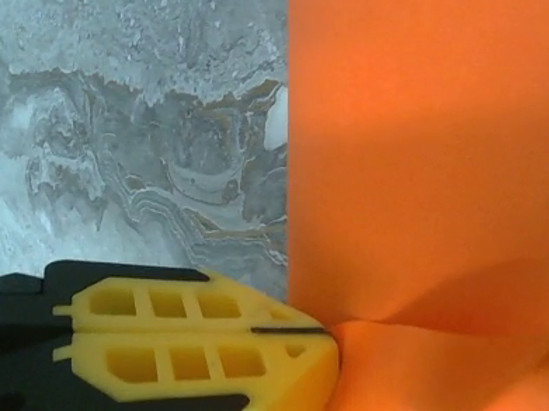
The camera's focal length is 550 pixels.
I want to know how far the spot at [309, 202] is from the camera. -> 6.0in
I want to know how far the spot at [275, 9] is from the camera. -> 6.4in
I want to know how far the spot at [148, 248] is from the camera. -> 8.8in
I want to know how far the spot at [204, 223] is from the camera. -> 7.6in
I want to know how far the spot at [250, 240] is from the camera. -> 6.8in
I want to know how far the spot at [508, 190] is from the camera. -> 4.2in
